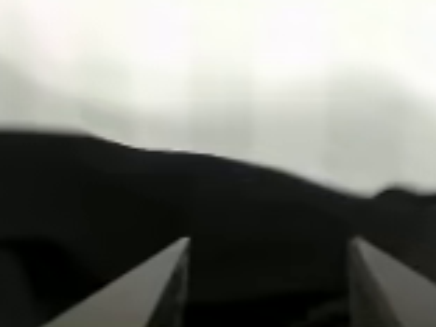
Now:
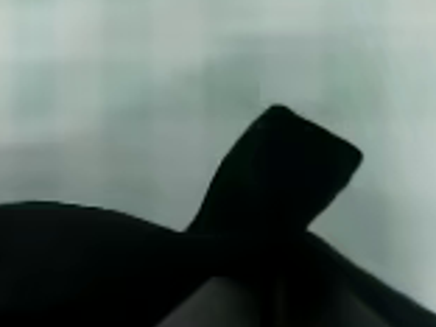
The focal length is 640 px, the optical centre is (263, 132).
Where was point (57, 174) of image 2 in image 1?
[116, 65]
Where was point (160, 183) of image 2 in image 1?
[251, 82]
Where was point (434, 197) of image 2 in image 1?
out of view
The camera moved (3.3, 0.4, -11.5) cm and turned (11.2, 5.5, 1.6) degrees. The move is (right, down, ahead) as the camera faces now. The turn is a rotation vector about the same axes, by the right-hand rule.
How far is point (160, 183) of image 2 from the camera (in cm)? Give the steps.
Match in image 1: (251, 82)
Lens distortion: small
Without the rotation = (251, 82) rotated by (-11.2, -5.5, -1.6) degrees = (189, 209)
Parallax in x = 189 - 160 = 29 px
Pixels from centre = 189 - 263 = -74 px
Depth = (focal length × move right - pixels from centre × move ahead) / parallax = (640 × 3.3 - (-74) × (-11.5)) / 29 = (2112 - 851) / 29 = 1261 / 29 = 43.5 cm
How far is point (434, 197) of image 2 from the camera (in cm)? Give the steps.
Match in image 1: out of view, so can't triangulate
Estimated depth ≈ 36.4 cm
